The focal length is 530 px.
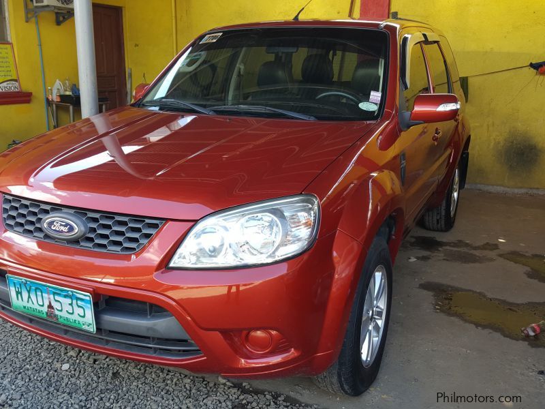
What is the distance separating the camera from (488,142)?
600cm

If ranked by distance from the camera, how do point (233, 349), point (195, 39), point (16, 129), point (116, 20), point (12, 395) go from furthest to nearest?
point (116, 20) > point (16, 129) > point (195, 39) > point (12, 395) > point (233, 349)

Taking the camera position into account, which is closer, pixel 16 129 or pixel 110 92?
pixel 16 129

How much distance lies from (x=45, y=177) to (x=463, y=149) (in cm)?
361

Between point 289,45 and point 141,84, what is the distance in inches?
42.3

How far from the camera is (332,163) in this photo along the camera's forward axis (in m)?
1.99

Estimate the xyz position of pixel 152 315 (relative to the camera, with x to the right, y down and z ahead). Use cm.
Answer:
(-41, 38, 180)

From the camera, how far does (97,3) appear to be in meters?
6.75

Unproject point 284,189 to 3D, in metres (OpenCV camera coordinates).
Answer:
(0.04, -0.05, 1.81)

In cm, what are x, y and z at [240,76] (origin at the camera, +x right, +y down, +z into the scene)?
(-18, -71, 295)

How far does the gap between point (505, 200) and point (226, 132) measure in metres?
4.35

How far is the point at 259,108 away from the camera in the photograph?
269 centimetres

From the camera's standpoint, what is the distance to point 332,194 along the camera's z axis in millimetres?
1872

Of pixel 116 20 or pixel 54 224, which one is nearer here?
pixel 54 224

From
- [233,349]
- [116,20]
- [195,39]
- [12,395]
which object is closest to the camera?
[233,349]

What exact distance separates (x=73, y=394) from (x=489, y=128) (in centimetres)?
524

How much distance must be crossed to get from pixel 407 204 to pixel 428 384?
2.88 ft

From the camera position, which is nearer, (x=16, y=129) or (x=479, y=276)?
(x=479, y=276)

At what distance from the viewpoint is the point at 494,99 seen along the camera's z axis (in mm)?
5871

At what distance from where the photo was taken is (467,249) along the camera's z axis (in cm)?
422

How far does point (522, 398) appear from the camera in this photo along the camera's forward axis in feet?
7.61

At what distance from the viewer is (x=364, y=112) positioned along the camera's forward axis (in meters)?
2.58

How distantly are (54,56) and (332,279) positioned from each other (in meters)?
5.73
